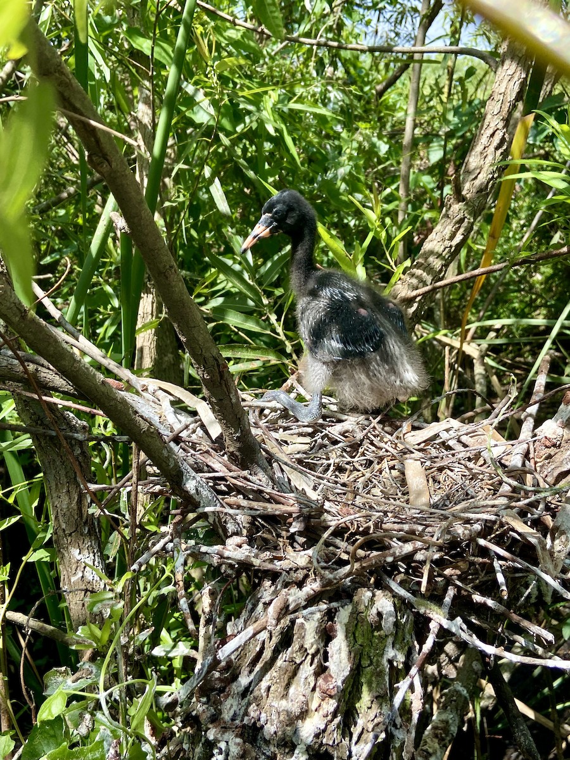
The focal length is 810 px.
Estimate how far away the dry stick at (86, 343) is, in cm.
51.6
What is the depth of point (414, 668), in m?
0.469
